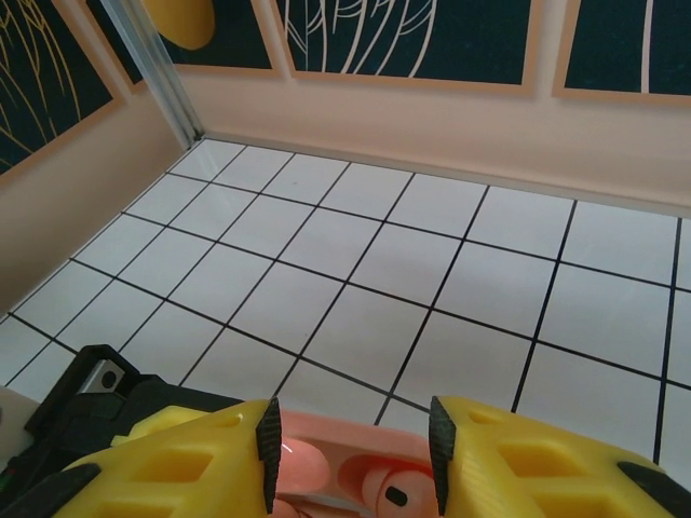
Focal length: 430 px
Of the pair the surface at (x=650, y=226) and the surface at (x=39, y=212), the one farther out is the surface at (x=39, y=212).
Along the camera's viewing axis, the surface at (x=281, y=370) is 42 cm out.
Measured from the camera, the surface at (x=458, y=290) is 44 cm away.
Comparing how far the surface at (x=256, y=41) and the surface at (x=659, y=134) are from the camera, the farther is the surface at (x=256, y=41).
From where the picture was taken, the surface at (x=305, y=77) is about 60 cm away.
